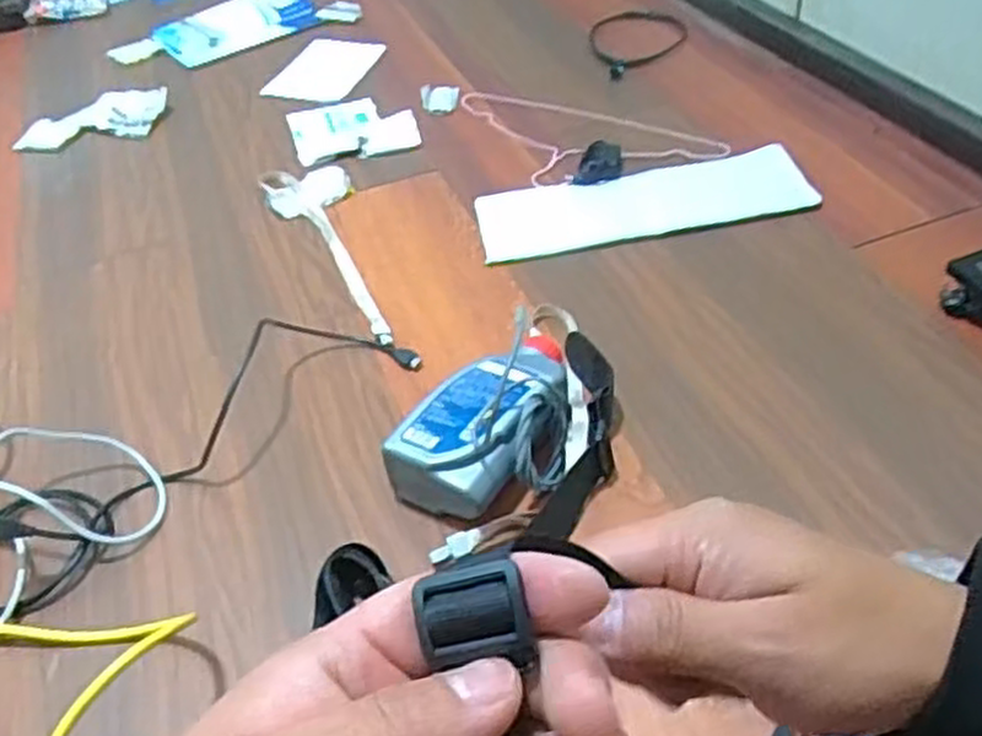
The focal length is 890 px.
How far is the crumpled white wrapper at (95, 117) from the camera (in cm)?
145.6
